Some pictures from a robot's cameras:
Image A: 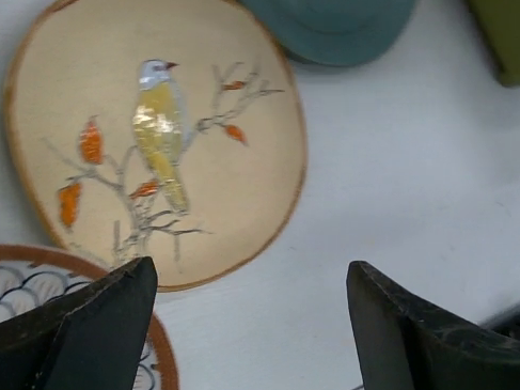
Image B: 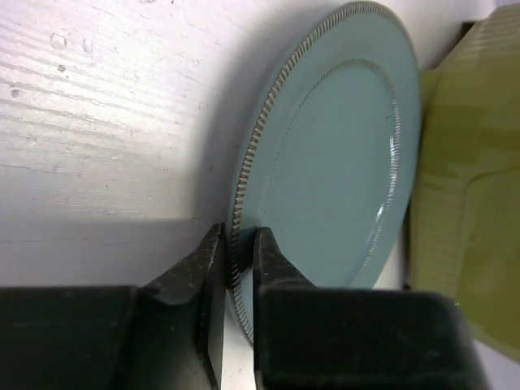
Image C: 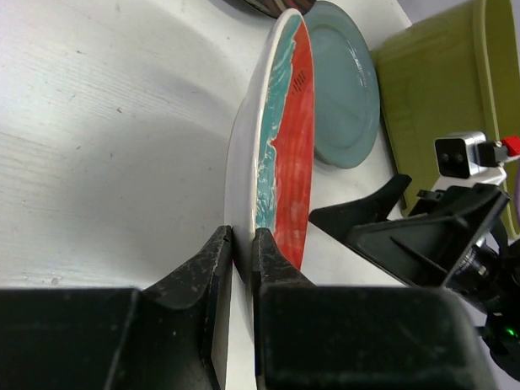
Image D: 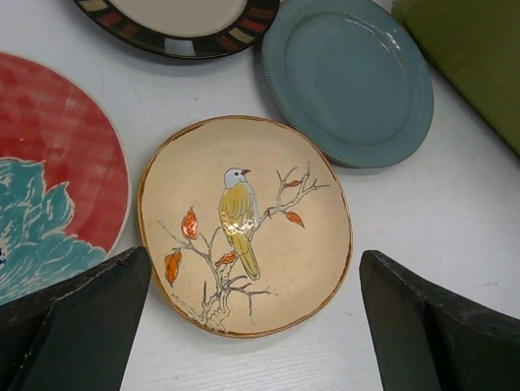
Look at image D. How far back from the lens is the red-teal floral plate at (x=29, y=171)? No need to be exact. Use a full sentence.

The camera's distance to the red-teal floral plate at (x=29, y=171) comes out to 304 mm.

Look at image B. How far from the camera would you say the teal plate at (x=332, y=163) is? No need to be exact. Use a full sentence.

Measured from the camera, the teal plate at (x=332, y=163) is 198 mm away.

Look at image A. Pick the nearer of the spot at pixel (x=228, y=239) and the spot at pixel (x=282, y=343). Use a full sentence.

Of the spot at pixel (x=228, y=239) and the spot at pixel (x=282, y=343), the camera is closer to the spot at pixel (x=228, y=239).

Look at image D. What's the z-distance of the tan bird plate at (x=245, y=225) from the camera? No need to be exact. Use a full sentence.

In camera coordinates, the tan bird plate at (x=245, y=225) has a depth of 352 mm.

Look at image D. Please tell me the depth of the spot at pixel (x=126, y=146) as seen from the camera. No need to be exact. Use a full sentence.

The spot at pixel (x=126, y=146) has a depth from the camera of 345 mm.

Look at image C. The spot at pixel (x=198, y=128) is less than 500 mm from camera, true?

yes

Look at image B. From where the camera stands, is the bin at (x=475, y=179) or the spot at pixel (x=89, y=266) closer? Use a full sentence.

For the bin at (x=475, y=179) versus the spot at pixel (x=89, y=266), closer to the camera is the spot at pixel (x=89, y=266).

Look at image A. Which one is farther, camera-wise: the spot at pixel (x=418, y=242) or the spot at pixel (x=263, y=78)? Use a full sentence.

Of the spot at pixel (x=418, y=242) and the spot at pixel (x=263, y=78), the more remote from the camera is the spot at pixel (x=418, y=242).

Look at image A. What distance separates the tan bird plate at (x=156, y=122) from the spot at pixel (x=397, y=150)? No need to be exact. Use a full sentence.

In the real scene, the tan bird plate at (x=156, y=122) and the spot at pixel (x=397, y=150) are separated by 241 mm, point to point.

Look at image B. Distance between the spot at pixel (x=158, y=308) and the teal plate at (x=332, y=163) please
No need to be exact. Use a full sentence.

Measured point to point, the spot at pixel (x=158, y=308) and the teal plate at (x=332, y=163) are 171 mm apart.

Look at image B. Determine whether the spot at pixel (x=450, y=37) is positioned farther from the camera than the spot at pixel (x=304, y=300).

yes

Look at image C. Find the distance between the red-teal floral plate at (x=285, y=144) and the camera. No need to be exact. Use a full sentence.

The distance between the lens and the red-teal floral plate at (x=285, y=144) is 232 mm.

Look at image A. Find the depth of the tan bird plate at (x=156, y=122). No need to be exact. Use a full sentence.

The camera sees the tan bird plate at (x=156, y=122) at a depth of 282 mm.

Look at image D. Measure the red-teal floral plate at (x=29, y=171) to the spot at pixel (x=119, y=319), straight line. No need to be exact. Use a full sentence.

The actual distance between the red-teal floral plate at (x=29, y=171) and the spot at pixel (x=119, y=319) is close to 236 mm.

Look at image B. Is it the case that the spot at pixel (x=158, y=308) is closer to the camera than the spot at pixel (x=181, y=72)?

yes

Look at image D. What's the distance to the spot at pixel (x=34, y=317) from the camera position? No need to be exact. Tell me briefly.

The spot at pixel (x=34, y=317) sits 80 mm from the camera.

